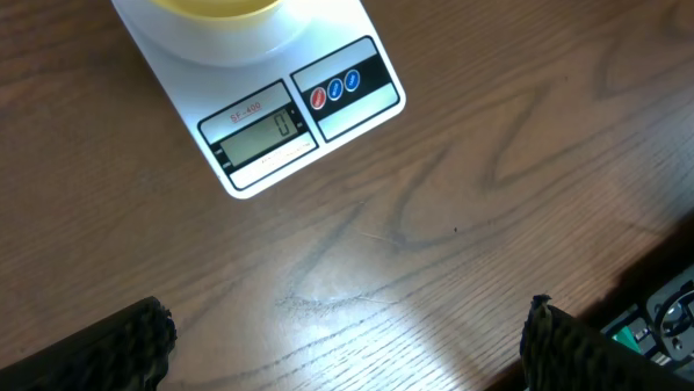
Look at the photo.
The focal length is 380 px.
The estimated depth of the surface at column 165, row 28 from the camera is 9.1 in.
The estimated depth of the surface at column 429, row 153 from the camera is 12.3 in.
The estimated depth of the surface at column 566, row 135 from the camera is 13.2 in.
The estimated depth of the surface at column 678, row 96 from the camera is 14.0 in.
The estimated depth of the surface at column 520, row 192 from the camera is 13.0 in.
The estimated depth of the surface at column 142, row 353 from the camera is 3.4 in.
